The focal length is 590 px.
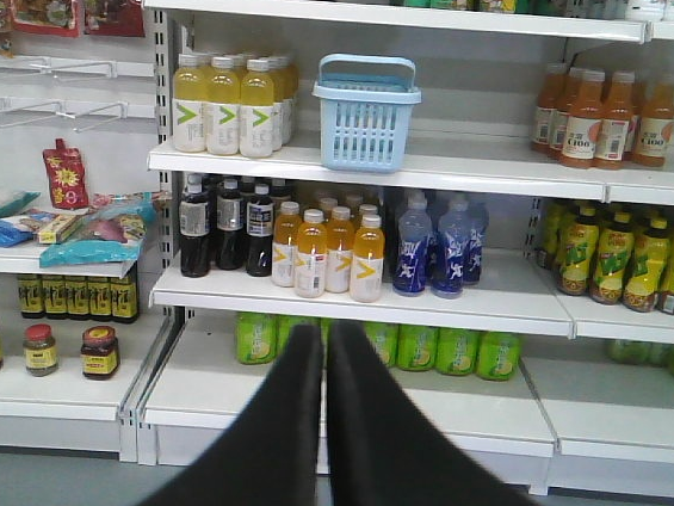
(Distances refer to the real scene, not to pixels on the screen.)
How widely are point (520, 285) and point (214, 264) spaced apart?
0.71 metres

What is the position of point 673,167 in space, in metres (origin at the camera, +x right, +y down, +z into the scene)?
(0.728, -0.186, 1.296)

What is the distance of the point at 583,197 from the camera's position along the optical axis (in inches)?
45.03

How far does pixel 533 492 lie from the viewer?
135.9cm

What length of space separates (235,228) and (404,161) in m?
0.41

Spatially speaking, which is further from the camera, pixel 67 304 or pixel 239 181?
pixel 67 304

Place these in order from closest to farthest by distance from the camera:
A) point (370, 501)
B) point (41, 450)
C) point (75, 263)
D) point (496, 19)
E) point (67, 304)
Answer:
1. point (370, 501)
2. point (496, 19)
3. point (75, 263)
4. point (41, 450)
5. point (67, 304)

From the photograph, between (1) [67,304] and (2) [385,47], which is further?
(1) [67,304]

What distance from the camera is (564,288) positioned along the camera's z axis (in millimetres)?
1359

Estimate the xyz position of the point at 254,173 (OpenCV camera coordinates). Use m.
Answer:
(-0.160, -0.153, 1.126)

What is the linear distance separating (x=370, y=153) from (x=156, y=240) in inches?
27.12

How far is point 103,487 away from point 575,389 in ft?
3.57

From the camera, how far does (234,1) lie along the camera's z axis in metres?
1.00

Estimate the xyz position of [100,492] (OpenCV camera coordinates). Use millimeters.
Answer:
(-493, 498, 1262)

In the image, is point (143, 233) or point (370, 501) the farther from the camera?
point (143, 233)

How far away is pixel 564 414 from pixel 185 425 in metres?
0.83

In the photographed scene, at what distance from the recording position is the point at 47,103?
1385 mm

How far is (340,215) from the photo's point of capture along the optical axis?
4.046 feet

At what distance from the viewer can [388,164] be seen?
1.09 metres

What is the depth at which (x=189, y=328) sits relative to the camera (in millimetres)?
1574

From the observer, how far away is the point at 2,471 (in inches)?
50.64

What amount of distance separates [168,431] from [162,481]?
10.5cm

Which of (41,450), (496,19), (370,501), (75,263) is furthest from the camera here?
(41,450)
